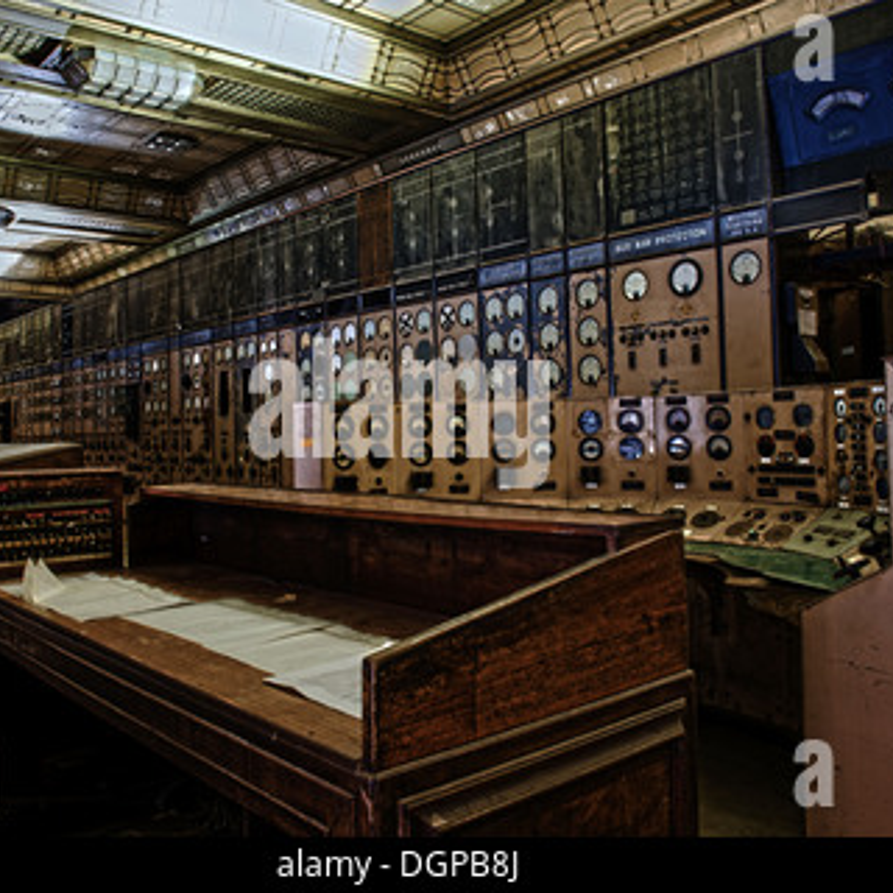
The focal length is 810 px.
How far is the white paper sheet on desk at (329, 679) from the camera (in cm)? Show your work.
Edge pixels: (267, 681), (362, 681)
True span ≈ 16.2 cm
Span in pixels = 362 − 267 = 95 px
Distance = focal length × true span ÷ span in pixels = 810 × 16.2 ÷ 95 = 138.1 cm
